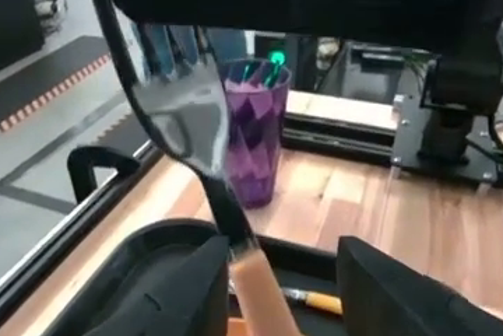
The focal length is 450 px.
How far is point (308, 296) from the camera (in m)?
0.422
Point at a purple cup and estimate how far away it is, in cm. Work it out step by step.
Location: (254, 77)
Edge pixels: (255, 59), (255, 207)
Span in pixels = 207 - 59 = 148 px
Physical span ≈ 17.2 cm
Depth = focal length · physical span / span in pixels = 450 · 17.2 / 148 = 52.3 cm
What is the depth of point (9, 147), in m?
2.326
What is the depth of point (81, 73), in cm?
308.0
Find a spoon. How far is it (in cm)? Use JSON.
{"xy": [180, 108], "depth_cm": 10.2}
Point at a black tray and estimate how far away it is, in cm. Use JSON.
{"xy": [162, 244], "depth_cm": 49.0}
